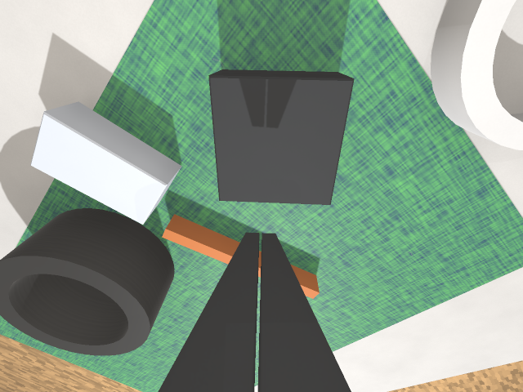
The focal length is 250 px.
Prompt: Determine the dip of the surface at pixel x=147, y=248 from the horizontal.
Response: 90 deg.

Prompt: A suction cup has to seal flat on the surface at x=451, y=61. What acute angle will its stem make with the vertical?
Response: 90 deg.

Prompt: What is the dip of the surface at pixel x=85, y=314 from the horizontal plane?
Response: 90 deg.

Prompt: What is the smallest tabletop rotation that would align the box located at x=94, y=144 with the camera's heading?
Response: 58 deg.

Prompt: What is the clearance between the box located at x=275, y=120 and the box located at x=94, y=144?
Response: 29 mm.

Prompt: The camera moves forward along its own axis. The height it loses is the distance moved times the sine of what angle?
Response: 59 deg.

